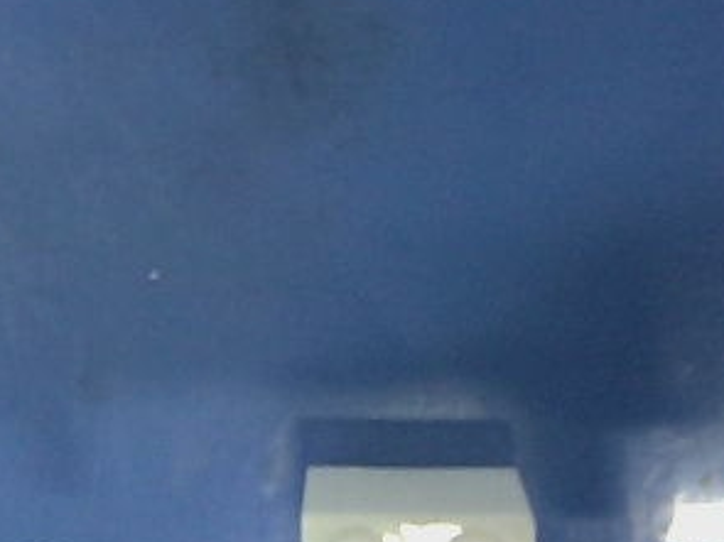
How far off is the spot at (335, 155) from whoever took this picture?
Roughly 19.7 cm.
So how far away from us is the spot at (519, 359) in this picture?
Roughly 20.4 cm.
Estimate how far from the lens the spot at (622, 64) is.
Roughly 19.3 cm.
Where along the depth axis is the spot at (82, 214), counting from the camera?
Roughly 20.0 cm.
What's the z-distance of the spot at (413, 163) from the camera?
Roughly 19.6 cm.
